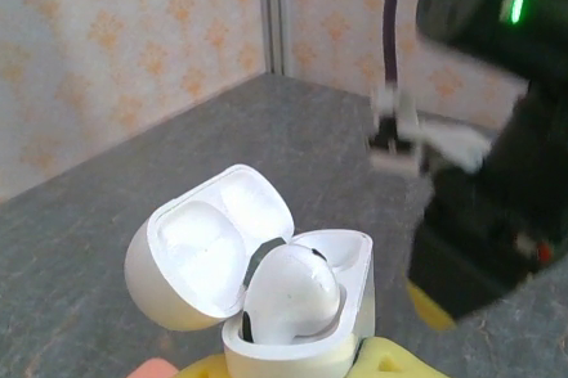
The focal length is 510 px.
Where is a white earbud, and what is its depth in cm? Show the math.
Location: (293, 296)
Endpoints: (246, 294), (339, 294)
Apparent span = 339 − 246 = 93 px
Actual span ≈ 1.5 cm
Distance from the camera = focal length × actual span ÷ apparent span = 510 × 1.5 ÷ 93 = 8.2 cm
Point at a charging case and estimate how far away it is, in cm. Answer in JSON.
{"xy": [189, 256], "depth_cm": 8.2}
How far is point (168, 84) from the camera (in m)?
0.82
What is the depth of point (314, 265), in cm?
7.9
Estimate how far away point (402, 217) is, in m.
0.58
